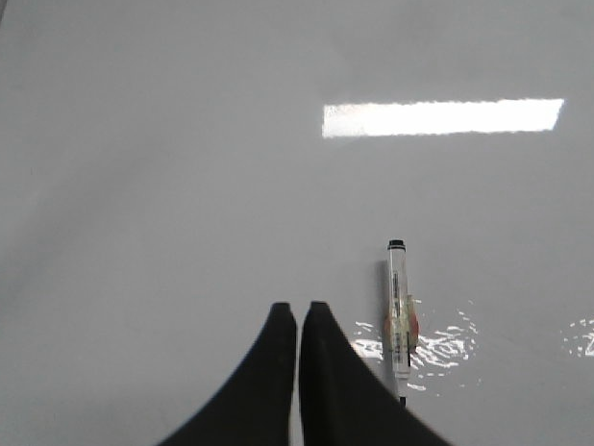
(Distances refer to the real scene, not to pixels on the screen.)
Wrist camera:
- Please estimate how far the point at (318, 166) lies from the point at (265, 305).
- About 145 mm
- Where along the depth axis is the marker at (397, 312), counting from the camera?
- About 405 mm
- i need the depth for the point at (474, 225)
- About 457 mm
